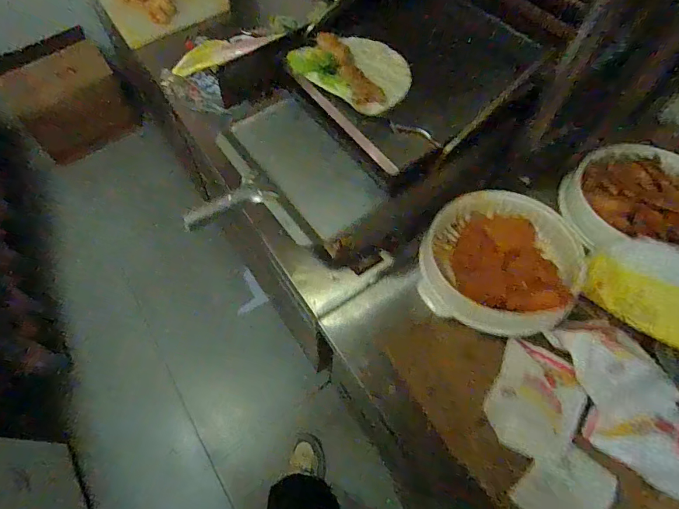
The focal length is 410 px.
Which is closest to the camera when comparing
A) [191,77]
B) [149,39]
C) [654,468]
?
[654,468]

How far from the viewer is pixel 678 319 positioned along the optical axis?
1.799ft

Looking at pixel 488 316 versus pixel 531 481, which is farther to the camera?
pixel 488 316

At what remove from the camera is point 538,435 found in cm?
51.7

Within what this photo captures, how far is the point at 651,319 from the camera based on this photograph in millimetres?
558

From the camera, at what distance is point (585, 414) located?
54.0 cm

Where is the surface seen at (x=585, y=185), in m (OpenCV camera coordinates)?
(0.385, -0.112, 0.668)

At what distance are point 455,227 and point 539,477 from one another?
355mm

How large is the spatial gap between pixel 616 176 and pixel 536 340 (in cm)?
29.4

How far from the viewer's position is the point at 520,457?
52.7 cm

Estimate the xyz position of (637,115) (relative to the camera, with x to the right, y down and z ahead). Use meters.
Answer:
(0.595, -0.285, 0.851)

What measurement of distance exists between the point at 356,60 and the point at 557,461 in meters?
0.636

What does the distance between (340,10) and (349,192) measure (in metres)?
0.332

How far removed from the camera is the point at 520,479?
0.522m

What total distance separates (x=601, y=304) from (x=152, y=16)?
1.152 m

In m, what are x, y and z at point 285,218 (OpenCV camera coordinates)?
(-0.088, -0.058, 0.629)

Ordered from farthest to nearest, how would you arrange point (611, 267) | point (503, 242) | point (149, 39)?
1. point (149, 39)
2. point (503, 242)
3. point (611, 267)

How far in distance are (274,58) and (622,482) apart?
2.615ft

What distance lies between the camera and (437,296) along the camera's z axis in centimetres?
60.4

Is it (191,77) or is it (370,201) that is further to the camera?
(191,77)

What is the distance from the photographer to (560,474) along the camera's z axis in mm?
512

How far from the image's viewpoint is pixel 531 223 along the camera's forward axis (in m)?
0.648

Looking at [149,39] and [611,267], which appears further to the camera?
[149,39]
